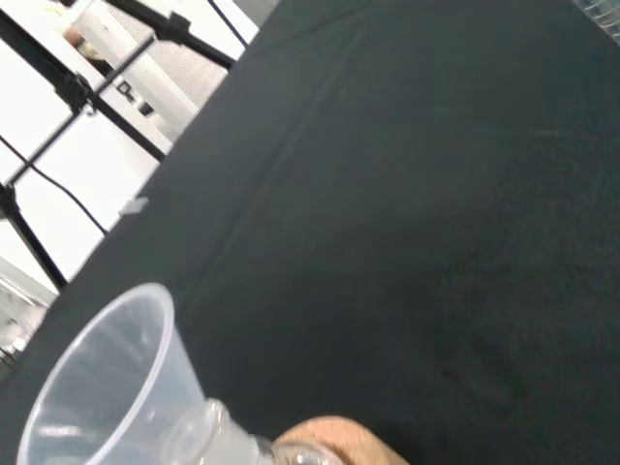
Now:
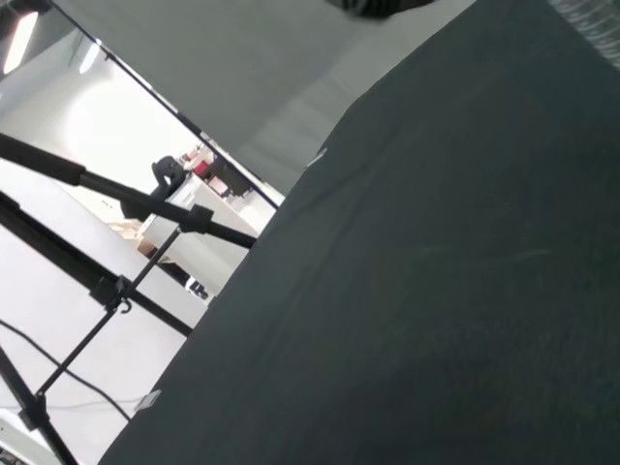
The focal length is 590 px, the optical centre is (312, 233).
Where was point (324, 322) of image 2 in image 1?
[333, 159]
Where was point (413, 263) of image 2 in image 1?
[428, 118]
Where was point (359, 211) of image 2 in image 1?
[364, 53]
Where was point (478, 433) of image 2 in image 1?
[494, 269]
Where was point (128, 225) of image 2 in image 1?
[52, 8]
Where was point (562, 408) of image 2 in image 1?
[568, 258]
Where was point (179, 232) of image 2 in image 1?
[154, 38]
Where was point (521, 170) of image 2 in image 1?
[543, 47]
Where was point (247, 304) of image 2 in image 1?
[237, 128]
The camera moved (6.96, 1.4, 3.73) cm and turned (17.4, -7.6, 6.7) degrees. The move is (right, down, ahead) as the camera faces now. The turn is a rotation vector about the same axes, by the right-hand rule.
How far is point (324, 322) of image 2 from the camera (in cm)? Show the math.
In image 1: (333, 159)
Lens distortion: small
Without the rotation = (333, 159) rotated by (-17.4, 7.6, -6.7) degrees = (415, 333)
Parallax in x = 415 − 324 = 91 px
Pixels from centre = 415 − 312 = 103 px
Depth = (focal length × move right − pixels from centre × move ahead) / parallax = (590 × 6.96 − 103 × 3.73) / 91 = (4106.4 − 384.19) / 91 = 3722.21 / 91 = 40.9 cm
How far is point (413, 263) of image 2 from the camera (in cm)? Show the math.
In image 1: (428, 118)
Lens distortion: small
Without the rotation = (428, 118) rotated by (-17.4, 7.6, -6.7) degrees = (506, 280)
Parallax in x = 506 − 413 = 93 px
Pixels from centre = 506 − 312 = 194 px
Depth = (focal length × move right − pixels from centre × move ahead) / parallax = (590 × 6.96 − 194 × 3.73) / 93 = (4106.4 − 723.62) / 93 = 3382.78 / 93 = 36.4 cm
